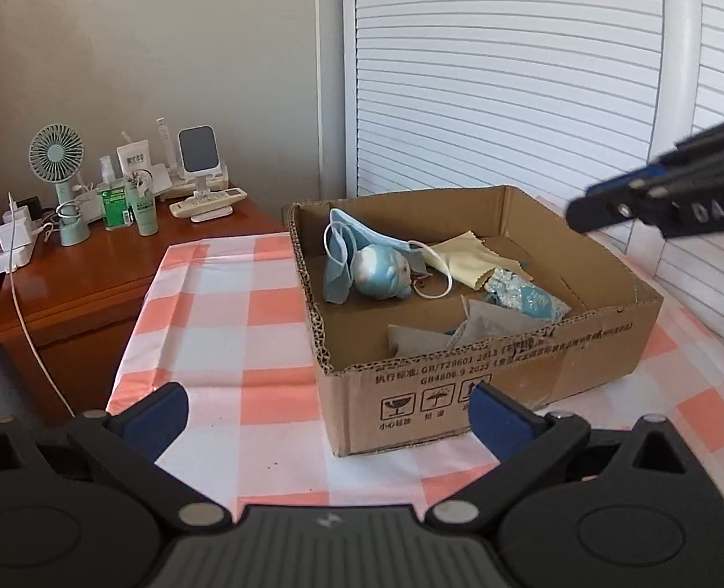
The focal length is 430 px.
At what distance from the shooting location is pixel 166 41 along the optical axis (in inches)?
28.64

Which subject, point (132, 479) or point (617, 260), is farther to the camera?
point (617, 260)

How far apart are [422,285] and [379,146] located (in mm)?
658

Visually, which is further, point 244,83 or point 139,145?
point 244,83

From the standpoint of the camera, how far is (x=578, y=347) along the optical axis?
0.258 metres

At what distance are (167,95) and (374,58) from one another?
46.7 centimetres

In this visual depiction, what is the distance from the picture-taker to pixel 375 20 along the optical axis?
814 mm

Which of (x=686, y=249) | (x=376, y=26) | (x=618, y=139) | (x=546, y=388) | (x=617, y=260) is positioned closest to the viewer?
(x=546, y=388)

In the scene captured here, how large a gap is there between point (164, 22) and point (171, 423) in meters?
0.913

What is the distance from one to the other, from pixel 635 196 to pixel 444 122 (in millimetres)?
677

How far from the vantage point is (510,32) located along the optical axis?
0.565 m

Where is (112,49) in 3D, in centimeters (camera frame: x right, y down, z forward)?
(-50.1, -50.1, 66.7)

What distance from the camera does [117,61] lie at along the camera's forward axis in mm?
688

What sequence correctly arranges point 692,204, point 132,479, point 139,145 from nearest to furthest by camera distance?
point 132,479 < point 692,204 < point 139,145

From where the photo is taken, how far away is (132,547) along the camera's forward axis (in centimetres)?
4.7

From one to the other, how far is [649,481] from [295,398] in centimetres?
26.6

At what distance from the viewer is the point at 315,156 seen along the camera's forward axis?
3.529ft

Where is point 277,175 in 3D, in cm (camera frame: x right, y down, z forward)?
(-21.0, -29.9, 104.2)

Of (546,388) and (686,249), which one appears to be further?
(686,249)

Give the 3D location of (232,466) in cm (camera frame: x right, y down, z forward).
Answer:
(-8.0, 11.0, 25.0)

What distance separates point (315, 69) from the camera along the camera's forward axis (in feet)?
3.120

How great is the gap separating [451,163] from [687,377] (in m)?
0.604

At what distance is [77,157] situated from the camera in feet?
1.940
